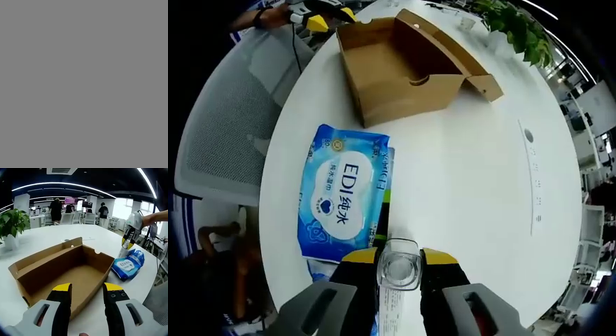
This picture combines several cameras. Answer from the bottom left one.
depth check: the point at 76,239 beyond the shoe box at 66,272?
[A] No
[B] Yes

[B]

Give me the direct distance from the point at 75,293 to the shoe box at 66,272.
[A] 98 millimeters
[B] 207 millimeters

[A]

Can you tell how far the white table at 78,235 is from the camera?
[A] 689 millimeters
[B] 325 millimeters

[A]

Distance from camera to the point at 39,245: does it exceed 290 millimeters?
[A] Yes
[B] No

[A]

